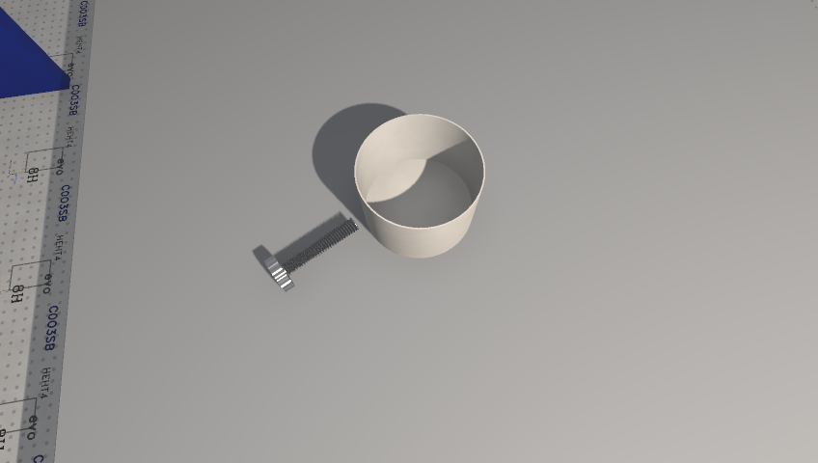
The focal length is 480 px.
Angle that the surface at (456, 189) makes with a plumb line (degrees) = 90°
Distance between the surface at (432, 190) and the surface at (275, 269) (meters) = 0.191 m
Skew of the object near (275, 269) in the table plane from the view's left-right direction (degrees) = 36°
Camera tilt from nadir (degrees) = 22°
